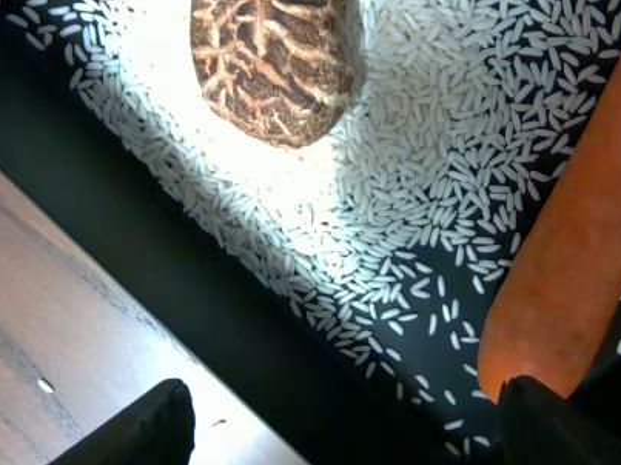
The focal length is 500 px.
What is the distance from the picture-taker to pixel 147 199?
0.158 metres

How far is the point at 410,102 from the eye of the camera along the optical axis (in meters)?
0.144

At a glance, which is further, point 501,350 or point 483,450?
point 483,450

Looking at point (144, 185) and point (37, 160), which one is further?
point (144, 185)

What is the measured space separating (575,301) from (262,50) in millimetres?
102

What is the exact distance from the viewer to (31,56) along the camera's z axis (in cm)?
15.6

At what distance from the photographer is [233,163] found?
0.156 metres

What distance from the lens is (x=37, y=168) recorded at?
0.136 meters

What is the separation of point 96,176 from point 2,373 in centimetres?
9.7

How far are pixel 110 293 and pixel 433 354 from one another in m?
0.113

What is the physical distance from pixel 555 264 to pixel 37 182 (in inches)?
5.36

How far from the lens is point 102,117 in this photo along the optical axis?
15.9 cm

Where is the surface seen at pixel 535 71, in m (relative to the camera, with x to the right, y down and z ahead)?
(0.064, -0.046, 0.138)

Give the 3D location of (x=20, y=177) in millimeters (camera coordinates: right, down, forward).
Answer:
(-72, -14, 129)

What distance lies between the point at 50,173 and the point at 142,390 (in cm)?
9.0

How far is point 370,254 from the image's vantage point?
0.159 metres

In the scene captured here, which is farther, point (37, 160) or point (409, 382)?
point (409, 382)

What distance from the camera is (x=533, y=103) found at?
140mm

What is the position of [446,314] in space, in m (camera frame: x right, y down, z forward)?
(0.044, 0.027, 0.161)

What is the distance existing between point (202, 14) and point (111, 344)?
0.394 feet

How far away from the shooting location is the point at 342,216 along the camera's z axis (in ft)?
0.512
